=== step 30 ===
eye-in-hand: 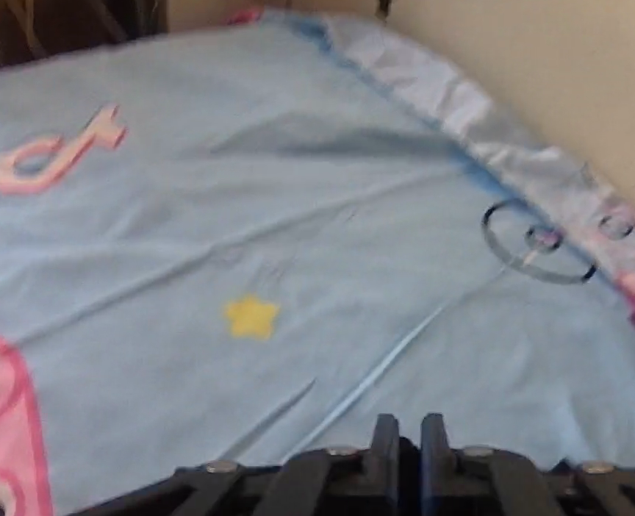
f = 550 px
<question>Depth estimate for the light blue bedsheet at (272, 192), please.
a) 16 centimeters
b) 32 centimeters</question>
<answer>b)</answer>
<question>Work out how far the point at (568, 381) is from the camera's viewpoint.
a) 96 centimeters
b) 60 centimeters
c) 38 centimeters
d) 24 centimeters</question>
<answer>d)</answer>
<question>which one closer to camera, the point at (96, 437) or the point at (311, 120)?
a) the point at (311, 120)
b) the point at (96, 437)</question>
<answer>b)</answer>
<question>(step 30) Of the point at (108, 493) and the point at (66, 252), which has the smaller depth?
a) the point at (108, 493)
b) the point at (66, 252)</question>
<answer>a)</answer>
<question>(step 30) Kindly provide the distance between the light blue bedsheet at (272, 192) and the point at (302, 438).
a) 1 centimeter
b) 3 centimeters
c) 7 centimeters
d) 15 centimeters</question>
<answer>d)</answer>
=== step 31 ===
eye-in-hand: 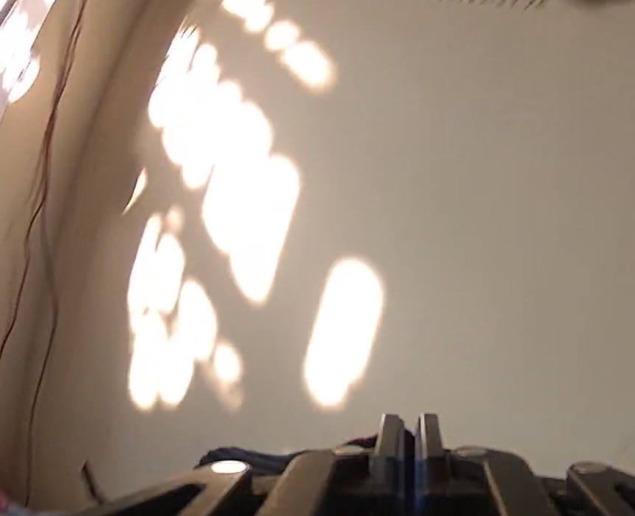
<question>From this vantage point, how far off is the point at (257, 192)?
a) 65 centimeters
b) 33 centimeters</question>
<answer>a)</answer>
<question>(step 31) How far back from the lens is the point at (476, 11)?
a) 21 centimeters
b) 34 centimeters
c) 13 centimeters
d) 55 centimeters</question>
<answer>d)</answer>
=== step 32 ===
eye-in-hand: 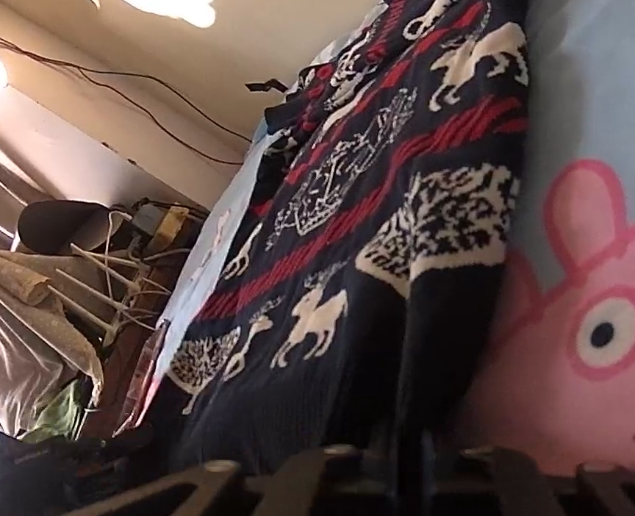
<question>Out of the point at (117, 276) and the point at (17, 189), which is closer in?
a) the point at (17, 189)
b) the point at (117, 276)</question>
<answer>b)</answer>
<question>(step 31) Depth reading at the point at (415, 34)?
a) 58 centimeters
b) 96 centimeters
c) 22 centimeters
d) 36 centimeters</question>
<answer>a)</answer>
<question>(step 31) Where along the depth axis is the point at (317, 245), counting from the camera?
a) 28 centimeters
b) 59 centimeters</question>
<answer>b)</answer>
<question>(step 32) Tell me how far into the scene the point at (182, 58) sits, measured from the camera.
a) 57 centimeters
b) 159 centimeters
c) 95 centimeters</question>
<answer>c)</answer>
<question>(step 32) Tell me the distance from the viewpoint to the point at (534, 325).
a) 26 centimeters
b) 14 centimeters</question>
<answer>b)</answer>
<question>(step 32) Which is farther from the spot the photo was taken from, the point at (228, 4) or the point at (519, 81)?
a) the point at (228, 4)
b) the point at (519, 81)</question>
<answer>a)</answer>
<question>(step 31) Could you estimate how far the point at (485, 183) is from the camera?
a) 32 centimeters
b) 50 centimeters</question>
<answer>b)</answer>
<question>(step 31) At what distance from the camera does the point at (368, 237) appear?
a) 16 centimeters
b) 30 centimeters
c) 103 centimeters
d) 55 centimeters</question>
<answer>d)</answer>
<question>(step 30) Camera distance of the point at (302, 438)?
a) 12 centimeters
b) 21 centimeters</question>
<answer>b)</answer>
